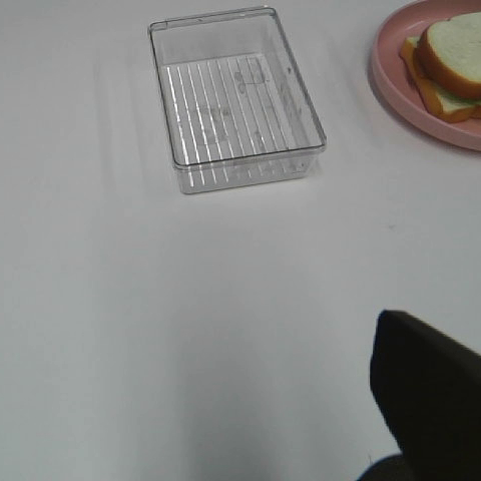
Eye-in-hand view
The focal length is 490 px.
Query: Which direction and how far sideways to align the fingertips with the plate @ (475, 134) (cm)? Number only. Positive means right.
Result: 26.9
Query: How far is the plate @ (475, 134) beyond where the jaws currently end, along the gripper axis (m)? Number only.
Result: 0.337
